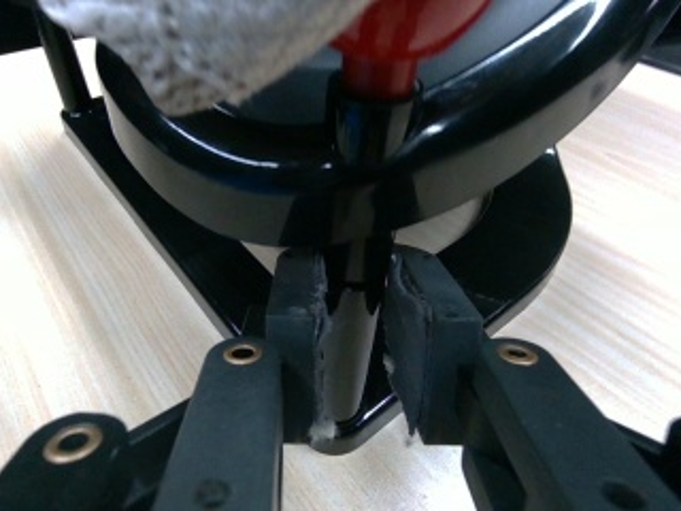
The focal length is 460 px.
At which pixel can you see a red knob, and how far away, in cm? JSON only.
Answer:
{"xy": [407, 33], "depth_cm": 5.1}

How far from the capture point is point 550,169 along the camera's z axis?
10.54 inches

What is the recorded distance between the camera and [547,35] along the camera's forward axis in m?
0.083

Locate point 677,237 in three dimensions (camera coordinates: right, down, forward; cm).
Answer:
(17.5, -0.9, 24.9)

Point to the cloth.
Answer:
(192, 41)

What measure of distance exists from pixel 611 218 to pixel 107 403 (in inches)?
10.25

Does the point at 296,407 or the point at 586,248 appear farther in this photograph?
the point at 586,248

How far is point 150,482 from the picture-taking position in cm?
6.2

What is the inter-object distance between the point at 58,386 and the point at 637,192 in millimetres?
309

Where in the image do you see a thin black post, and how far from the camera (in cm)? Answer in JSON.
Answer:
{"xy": [354, 341], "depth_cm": 10.3}

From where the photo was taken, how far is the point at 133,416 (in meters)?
0.156

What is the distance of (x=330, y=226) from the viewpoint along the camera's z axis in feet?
0.242

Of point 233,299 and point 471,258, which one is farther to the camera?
point 471,258

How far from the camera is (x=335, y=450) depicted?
0.497ft

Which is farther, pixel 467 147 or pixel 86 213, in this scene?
pixel 86 213

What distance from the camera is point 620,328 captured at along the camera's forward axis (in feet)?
0.663

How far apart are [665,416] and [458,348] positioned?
146mm

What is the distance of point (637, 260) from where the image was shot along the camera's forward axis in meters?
0.233

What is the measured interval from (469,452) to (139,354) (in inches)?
5.54

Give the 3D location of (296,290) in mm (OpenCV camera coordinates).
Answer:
(-8, 6, 80)
